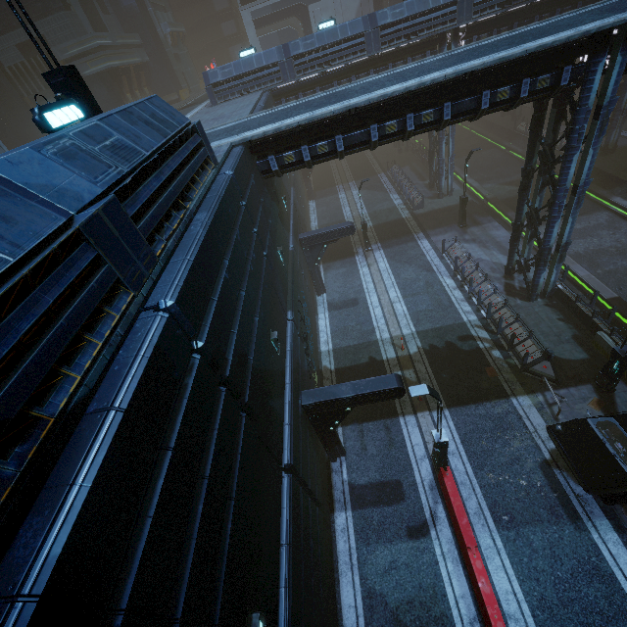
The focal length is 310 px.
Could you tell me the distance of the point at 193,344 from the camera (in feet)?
17.4

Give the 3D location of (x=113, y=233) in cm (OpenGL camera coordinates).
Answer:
(-281, 112, -439)

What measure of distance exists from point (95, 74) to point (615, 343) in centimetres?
4278

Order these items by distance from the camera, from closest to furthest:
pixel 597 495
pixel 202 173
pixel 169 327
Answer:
pixel 169 327, pixel 202 173, pixel 597 495

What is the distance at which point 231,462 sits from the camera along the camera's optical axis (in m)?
5.36

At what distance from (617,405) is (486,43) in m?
15.7

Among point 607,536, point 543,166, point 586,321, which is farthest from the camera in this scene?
point 586,321

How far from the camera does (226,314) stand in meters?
6.52

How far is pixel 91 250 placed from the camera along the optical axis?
400cm

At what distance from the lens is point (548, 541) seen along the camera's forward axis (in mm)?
10492

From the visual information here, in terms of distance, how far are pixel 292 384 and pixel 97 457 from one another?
7.80 metres

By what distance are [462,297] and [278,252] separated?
1223 cm

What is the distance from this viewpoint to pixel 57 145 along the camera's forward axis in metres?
4.49

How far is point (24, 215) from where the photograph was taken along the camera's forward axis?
3.48m

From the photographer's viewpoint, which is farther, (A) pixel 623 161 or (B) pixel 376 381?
(A) pixel 623 161

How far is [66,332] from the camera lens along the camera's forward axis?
3.38 metres

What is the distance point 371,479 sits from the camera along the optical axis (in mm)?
13258

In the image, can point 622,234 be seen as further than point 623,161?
No

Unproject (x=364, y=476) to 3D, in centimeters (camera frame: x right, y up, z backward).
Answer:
(220, -698, -1341)

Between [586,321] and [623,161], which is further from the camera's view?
[623,161]

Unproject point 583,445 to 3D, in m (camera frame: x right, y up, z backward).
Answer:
(9.15, -4.47, -10.62)

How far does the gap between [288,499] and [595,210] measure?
1188 inches

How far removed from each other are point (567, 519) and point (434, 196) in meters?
26.5
